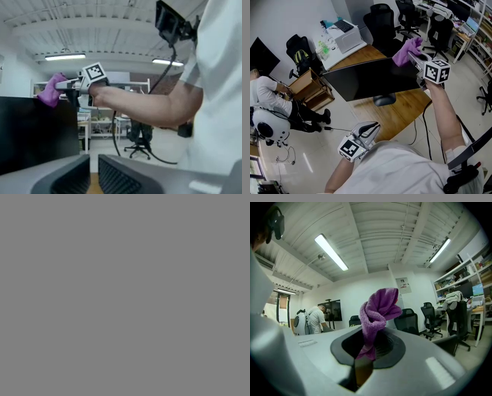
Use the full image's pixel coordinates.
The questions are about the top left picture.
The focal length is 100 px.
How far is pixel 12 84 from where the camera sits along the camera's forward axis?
145.0cm

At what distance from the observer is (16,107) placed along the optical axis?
0.189m

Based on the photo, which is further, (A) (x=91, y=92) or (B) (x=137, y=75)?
(B) (x=137, y=75)

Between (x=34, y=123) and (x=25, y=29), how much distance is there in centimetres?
243.9

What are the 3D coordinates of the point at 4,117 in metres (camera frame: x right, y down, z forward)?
(-0.281, 0.050, 0.151)

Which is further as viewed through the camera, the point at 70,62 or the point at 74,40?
the point at 70,62

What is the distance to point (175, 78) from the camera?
4478 millimetres

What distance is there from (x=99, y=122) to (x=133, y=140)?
3.965ft

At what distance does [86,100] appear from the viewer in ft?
1.114

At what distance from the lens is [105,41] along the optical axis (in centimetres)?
267.8

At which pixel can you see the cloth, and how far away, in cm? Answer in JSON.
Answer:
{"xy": [49, 90], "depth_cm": 31.4}

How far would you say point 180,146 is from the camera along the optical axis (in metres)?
2.580

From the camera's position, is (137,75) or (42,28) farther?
(137,75)

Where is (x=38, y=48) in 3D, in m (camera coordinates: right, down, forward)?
(-2.272, -1.475, 2.266)

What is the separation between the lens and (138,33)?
2.463m

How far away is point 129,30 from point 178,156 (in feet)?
9.678

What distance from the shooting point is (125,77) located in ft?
14.313

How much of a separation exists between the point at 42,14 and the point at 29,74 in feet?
5.971
